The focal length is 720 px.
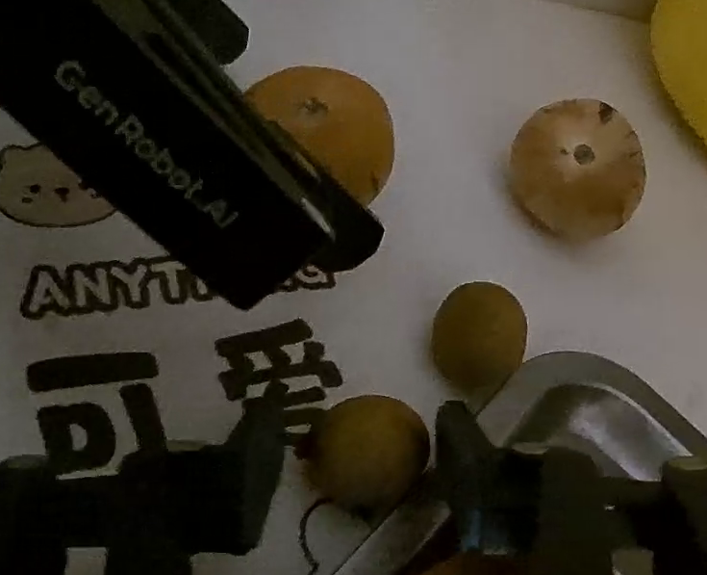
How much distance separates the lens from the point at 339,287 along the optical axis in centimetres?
20.6

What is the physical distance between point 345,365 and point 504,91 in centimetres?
16.4

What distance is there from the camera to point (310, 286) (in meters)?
0.203

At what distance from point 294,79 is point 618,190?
11.4cm

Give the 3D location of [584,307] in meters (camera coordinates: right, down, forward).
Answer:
(0.080, 0.008, 0.241)

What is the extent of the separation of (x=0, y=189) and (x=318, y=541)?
125 mm

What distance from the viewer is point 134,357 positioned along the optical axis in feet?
0.558

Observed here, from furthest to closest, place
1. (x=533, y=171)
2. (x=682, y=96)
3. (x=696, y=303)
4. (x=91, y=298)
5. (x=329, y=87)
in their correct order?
(x=682, y=96) → (x=696, y=303) → (x=533, y=171) → (x=329, y=87) → (x=91, y=298)

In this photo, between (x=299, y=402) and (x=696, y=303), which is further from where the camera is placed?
(x=696, y=303)

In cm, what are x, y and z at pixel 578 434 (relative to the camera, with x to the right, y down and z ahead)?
(6.7, 4.4, 20.4)

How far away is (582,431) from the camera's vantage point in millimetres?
205

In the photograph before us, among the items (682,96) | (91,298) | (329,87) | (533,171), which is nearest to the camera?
(91,298)

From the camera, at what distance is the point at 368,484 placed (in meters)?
0.157

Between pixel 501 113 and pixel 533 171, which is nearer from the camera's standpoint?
pixel 533 171

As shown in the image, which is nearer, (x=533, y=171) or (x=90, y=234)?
(x=90, y=234)

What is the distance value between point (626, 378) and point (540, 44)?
197 mm

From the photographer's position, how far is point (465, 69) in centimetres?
29.8

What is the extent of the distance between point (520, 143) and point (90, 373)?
0.536 ft

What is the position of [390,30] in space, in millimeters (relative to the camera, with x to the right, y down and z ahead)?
(16, -110, 294)

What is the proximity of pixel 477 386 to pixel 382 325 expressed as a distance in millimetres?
32

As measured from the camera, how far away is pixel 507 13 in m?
0.344

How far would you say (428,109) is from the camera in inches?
10.65

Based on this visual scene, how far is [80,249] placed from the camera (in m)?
0.181
